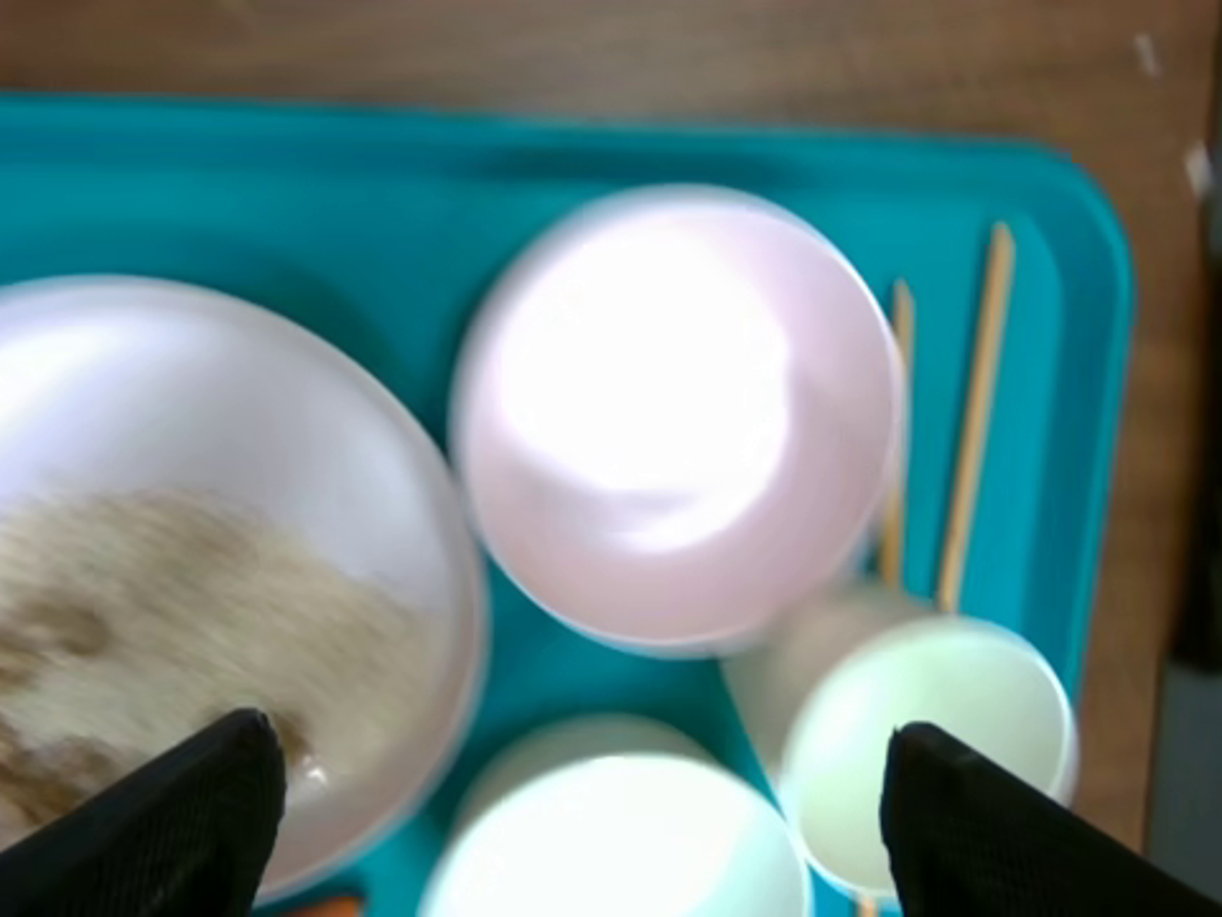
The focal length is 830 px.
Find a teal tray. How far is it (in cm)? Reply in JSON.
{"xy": [347, 215], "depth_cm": 23.3}
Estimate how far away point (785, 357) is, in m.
0.25
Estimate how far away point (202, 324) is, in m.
0.22
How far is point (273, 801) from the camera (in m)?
0.09
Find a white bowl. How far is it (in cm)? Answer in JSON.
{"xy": [681, 380], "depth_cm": 25.4}
